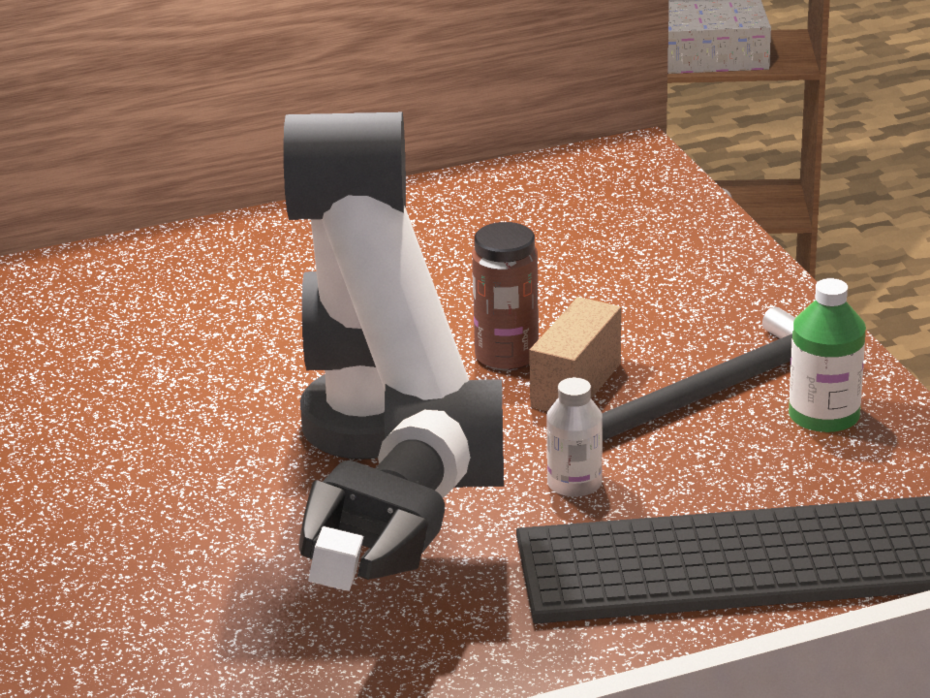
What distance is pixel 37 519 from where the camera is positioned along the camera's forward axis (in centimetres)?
235.0

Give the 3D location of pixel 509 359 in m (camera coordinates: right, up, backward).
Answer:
(0.045, -0.010, -2.539)

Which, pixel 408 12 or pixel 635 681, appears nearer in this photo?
pixel 635 681

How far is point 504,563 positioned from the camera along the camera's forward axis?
89.41 inches

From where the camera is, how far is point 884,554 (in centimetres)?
224.0

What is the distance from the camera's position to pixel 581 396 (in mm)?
2315

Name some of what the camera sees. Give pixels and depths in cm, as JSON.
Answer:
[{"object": "jar", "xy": [505, 295], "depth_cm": 250.0}, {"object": "keyboard", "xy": [727, 559], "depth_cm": 223.9}]

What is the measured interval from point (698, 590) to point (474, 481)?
22.0 cm

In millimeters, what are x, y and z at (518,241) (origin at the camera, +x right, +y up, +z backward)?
(53, 106, -2490)

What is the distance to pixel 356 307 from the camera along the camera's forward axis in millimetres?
2232

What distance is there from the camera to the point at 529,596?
2.211 meters

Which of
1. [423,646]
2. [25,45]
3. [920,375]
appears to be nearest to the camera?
[423,646]

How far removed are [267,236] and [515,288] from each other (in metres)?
0.419

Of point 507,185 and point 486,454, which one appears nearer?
point 486,454

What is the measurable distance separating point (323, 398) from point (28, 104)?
526mm

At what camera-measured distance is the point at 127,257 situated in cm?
277.6

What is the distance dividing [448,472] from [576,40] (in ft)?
2.948

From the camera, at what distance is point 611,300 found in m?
2.669
